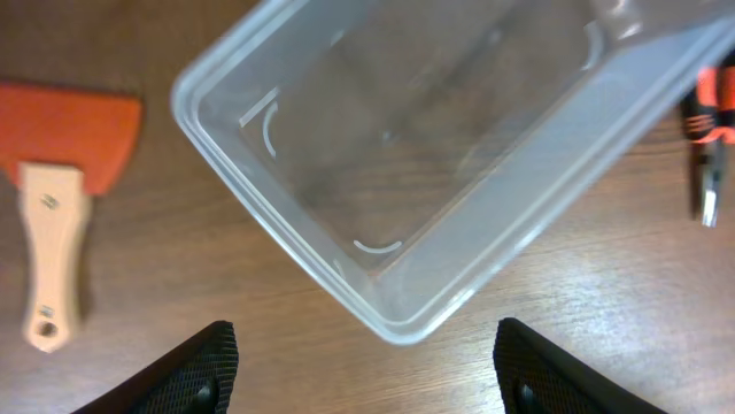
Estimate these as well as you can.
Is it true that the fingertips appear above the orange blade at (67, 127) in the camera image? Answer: No.
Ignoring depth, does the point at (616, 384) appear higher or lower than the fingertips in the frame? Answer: Lower.
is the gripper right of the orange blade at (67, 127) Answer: Yes.
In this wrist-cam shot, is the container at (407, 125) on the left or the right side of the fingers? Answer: Right.
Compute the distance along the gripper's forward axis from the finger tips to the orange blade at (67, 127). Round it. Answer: 7 in.
